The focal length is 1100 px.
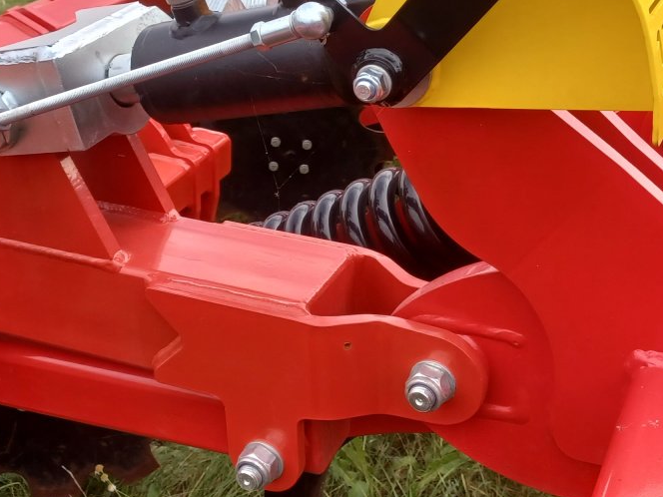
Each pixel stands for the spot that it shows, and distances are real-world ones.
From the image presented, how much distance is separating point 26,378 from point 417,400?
51 centimetres

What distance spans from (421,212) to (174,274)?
47 cm

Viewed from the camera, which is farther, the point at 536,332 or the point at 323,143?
the point at 323,143

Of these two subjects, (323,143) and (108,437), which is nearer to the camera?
(108,437)

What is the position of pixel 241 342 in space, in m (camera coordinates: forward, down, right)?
(1.12, 0.09, -0.09)

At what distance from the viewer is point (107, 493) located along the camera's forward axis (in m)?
2.28

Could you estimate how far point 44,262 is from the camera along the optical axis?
47.4 inches

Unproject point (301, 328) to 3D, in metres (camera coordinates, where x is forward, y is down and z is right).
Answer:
(1.08, 0.08, -0.03)

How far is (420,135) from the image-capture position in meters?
0.93

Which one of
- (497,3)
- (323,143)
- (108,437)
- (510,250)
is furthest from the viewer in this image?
(323,143)

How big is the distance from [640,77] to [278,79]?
34cm

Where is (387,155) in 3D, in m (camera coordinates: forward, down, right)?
(3.04, -0.26, 0.16)

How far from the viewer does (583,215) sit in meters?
0.94

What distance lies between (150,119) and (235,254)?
187mm

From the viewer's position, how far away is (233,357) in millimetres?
1135

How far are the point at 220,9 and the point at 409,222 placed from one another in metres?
0.55

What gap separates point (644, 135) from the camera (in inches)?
57.5

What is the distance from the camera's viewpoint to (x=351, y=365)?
1.09 meters

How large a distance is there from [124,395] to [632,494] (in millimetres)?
619

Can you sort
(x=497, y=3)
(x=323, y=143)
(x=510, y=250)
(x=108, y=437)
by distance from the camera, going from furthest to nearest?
(x=323, y=143)
(x=108, y=437)
(x=510, y=250)
(x=497, y=3)

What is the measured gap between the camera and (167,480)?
233 cm

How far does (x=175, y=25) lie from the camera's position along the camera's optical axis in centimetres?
104

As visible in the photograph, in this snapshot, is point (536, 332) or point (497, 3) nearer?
point (497, 3)
